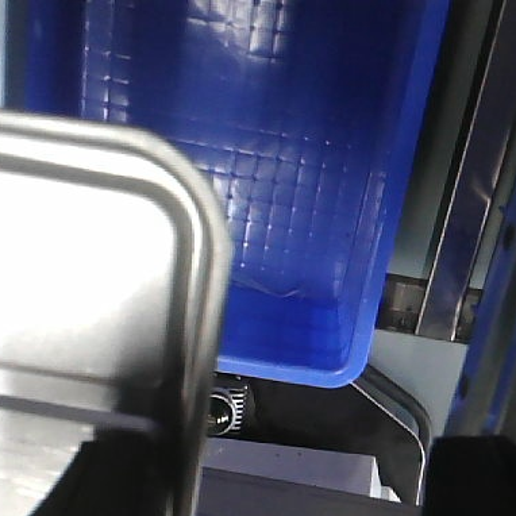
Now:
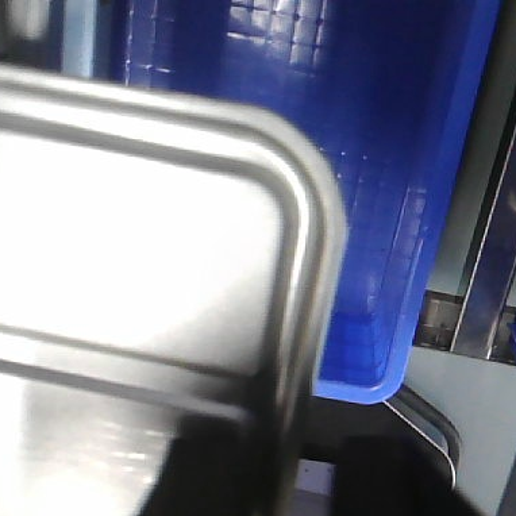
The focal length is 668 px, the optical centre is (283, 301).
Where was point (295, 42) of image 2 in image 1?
[255, 27]
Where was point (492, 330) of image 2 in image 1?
[456, 312]
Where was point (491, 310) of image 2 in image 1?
[454, 292]
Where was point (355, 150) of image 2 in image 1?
[318, 135]
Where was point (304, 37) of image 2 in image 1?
[264, 22]
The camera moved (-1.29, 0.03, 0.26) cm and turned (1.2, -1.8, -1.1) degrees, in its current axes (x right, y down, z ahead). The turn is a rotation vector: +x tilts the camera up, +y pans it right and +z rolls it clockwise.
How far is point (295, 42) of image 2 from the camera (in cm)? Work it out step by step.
Same point in image 1: (255, 27)
Lens distortion: small
With the camera's turn undone = (255, 27) rotated by (-1.2, 1.8, 1.1) degrees = (281, 43)
Parallax in x = 281 - 295 = -14 px
Pixels from centre = 281 - 283 = -2 px
Depth = (focal length * move right - pixels from centre * move ahead) / parallax = (668 * (-1.29) - (-2) * 0.26) / (-14) = (-861.72 - (-0.52)) / (-14) = -861.2 / (-14) = 61.5 cm
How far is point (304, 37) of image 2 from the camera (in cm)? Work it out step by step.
Same point in image 1: (264, 22)
Lens distortion: small
With the camera's turn undone = (264, 22) rotated by (-1.2, 1.8, 1.1) degrees = (290, 38)
Parallax in x = 290 - 304 = -14 px
Pixels from centre = 290 - 283 = 7 px
Depth = (focal length * move right - pixels from centre * move ahead) / parallax = (668 * (-1.29) - 7 * 0.26) / (-14) = (-861.72 - 1.82) / (-14) = -863.54 / (-14) = 61.7 cm
